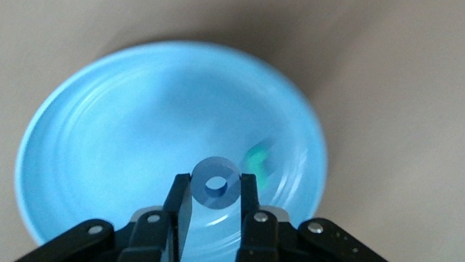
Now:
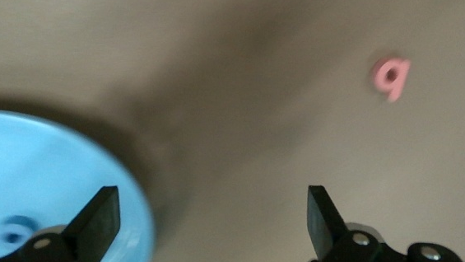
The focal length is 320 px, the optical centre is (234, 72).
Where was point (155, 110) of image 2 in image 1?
[312, 40]
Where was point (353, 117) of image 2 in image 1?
out of view
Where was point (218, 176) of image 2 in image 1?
[372, 108]
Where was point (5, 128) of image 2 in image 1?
[176, 69]
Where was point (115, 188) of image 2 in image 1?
on the gripper
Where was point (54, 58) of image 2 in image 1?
out of view
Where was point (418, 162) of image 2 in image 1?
out of view
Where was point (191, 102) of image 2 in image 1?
[347, 27]
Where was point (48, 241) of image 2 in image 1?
on the gripper
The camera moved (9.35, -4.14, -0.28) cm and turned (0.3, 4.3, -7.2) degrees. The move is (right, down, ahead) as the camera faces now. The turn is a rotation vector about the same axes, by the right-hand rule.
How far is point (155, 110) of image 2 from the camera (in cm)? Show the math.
Same point in image 1: (312, 40)
Lens distortion: small
Without the rotation = (312, 40) rotated by (-0.3, -4.3, 7.2) degrees = (290, 51)
Disparity in x = 290 - 155 = 135 px
Pixels from centre = 290 - 234 = 56 px
Depth = (focal length × move right - pixels from centre × move ahead) / disparity = (320 × 9.35 - 56 × (-0.28)) / 135 = (2992 - (-15.68)) / 135 = 3007.68 / 135 = 22.3 cm
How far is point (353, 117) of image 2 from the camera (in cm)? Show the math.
Same point in image 1: out of view, so can't triangulate
Depth ≈ 25.3 cm
